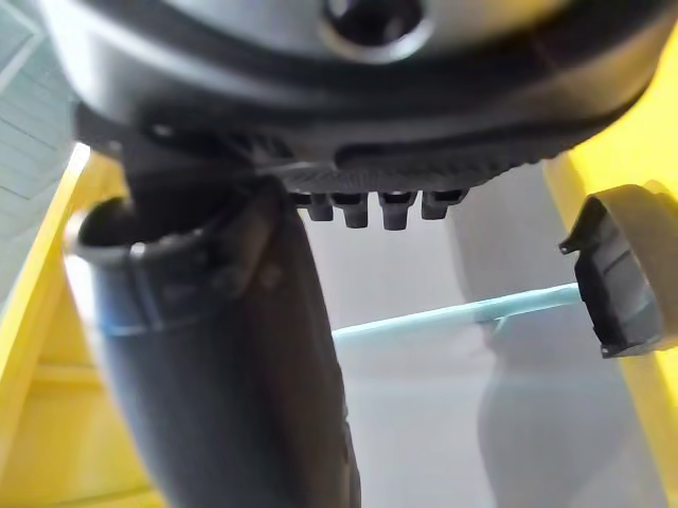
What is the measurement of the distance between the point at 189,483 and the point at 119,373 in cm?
2.4

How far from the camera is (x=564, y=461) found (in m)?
0.158

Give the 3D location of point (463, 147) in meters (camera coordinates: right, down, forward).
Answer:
(0.023, -0.022, 0.063)

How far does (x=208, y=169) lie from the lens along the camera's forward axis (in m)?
0.056

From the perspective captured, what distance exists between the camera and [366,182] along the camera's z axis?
2.93 inches

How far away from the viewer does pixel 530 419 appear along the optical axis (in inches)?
5.03

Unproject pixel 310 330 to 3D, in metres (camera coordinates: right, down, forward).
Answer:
(-0.007, 0.015, 0.067)

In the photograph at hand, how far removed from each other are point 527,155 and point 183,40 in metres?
0.065

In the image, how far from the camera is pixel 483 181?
0.079 metres

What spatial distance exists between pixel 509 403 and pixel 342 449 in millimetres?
89

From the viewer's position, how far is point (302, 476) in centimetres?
6.6

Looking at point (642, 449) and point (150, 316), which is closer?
point (150, 316)

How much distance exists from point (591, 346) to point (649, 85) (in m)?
0.098

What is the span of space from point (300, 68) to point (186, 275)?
37 mm

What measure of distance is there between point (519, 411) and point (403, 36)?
0.140 m

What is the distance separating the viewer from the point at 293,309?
0.063 metres

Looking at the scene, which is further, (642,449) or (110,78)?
(642,449)

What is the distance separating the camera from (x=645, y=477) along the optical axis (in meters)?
0.152

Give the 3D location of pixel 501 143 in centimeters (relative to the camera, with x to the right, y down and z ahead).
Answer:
(3.0, -2.2, 6.3)

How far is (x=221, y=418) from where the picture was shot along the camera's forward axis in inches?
2.14
